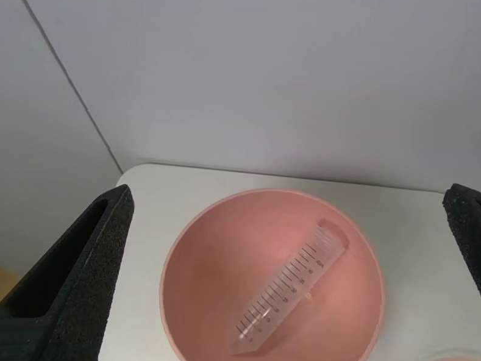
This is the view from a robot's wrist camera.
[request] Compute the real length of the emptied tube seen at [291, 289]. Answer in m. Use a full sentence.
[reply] End to end, the emptied tube seen at [291, 289] spans about 0.121 m.
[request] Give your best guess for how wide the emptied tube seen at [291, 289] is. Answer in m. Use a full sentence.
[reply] A grasp on the emptied tube seen at [291, 289] requires a jaw opening of about 0.026 m.
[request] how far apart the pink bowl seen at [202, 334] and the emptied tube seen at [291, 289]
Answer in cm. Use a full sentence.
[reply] The real-world distance between the pink bowl seen at [202, 334] and the emptied tube seen at [291, 289] is approximately 7.3 cm.
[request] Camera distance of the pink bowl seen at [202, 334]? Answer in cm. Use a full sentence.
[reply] From the lens, the pink bowl seen at [202, 334] is about 28.7 cm away.
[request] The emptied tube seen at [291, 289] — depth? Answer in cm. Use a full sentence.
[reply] The emptied tube seen at [291, 289] appears at a camera distance of 28.4 cm.
